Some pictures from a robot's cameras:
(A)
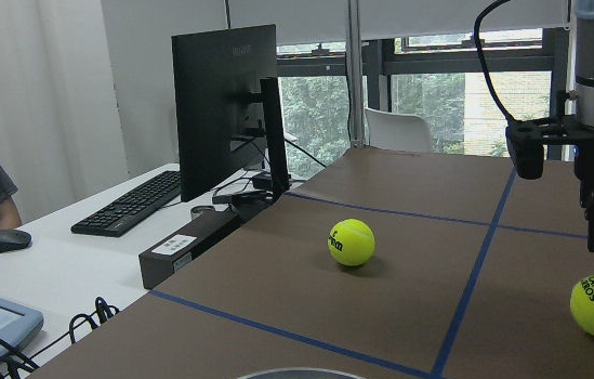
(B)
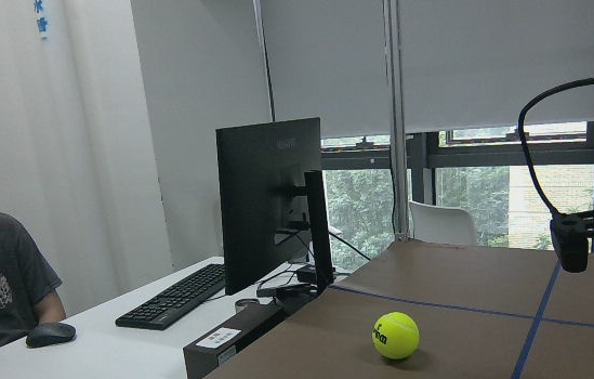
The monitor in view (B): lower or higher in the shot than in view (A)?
lower

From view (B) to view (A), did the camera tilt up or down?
down

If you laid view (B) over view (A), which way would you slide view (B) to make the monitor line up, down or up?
up

